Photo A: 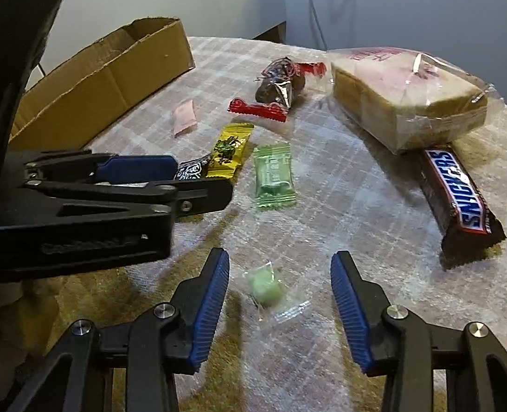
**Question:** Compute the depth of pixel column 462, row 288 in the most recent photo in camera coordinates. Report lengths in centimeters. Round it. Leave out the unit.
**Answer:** 11

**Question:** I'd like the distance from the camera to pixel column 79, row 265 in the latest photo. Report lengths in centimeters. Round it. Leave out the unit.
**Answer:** 8

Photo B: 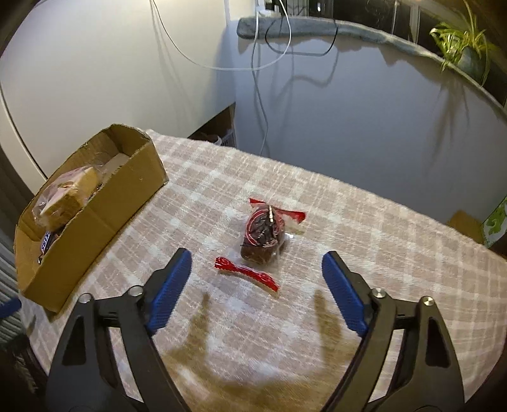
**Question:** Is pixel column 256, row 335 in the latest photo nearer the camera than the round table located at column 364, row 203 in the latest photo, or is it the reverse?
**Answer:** pixel column 256, row 335 in the latest photo

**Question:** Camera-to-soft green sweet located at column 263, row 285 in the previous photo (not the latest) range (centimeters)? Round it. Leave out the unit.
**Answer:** 13

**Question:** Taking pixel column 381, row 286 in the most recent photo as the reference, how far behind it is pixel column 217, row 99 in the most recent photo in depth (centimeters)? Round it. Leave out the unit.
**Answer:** 44

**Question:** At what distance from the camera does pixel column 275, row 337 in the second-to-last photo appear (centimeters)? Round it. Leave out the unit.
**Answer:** 12

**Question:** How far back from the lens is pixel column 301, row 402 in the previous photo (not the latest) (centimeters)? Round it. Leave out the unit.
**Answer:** 10

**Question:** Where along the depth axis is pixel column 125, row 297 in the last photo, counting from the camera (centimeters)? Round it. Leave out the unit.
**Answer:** 6

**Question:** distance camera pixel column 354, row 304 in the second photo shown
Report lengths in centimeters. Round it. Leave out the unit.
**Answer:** 6

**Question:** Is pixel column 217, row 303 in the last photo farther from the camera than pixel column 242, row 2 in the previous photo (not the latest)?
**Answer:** No.

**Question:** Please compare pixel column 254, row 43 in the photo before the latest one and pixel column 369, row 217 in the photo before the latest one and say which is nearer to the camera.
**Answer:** pixel column 369, row 217 in the photo before the latest one

